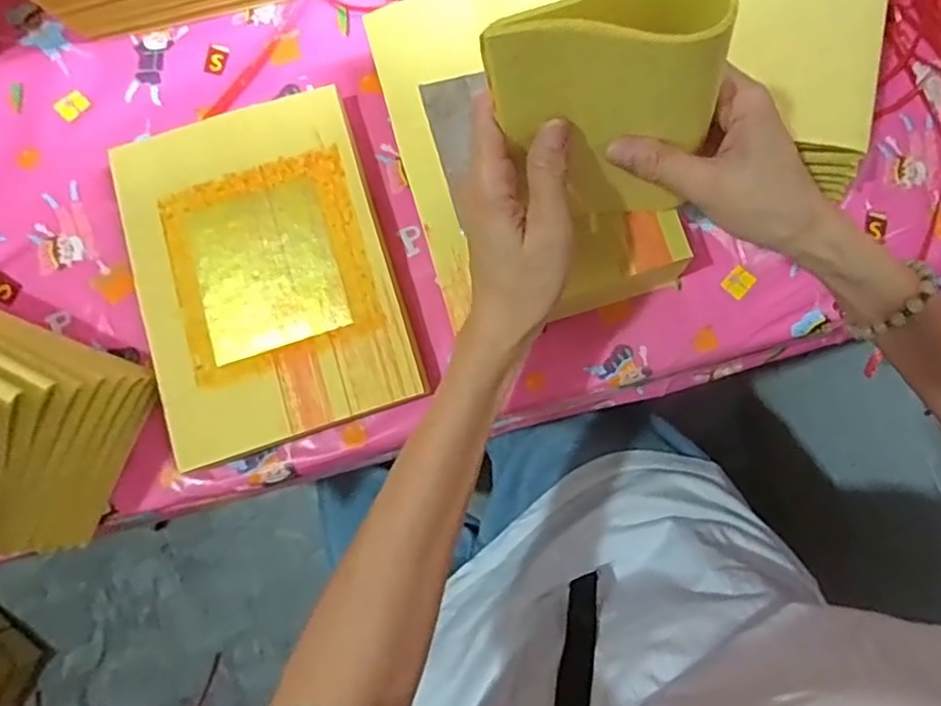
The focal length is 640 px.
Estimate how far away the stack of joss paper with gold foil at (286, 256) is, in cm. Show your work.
Edge pixels: (211, 117), (304, 436)
Actual size ≈ 23.0 cm
Size in pixels = √((304 − 211)² + (436 − 117)²) = 332 px
Distance from the camera = focal length × actual size ÷ size in pixels = 640 × 23.0 ÷ 332 = 44.3 cm
